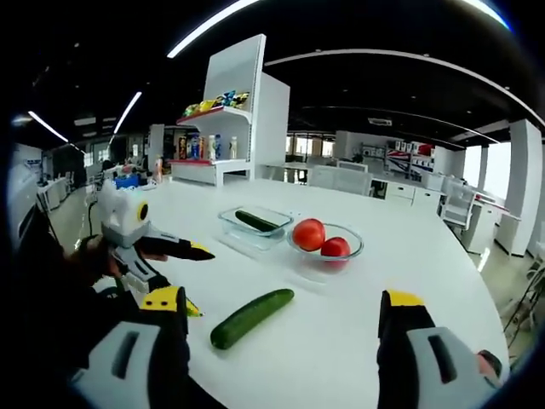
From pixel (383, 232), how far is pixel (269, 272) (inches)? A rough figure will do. 17 in
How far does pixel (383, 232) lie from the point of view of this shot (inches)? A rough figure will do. 22 in
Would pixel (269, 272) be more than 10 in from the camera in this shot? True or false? true
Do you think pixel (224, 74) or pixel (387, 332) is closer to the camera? pixel (387, 332)
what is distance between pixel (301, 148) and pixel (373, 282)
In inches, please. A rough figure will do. 271 in
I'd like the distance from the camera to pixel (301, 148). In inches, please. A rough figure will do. 266 in
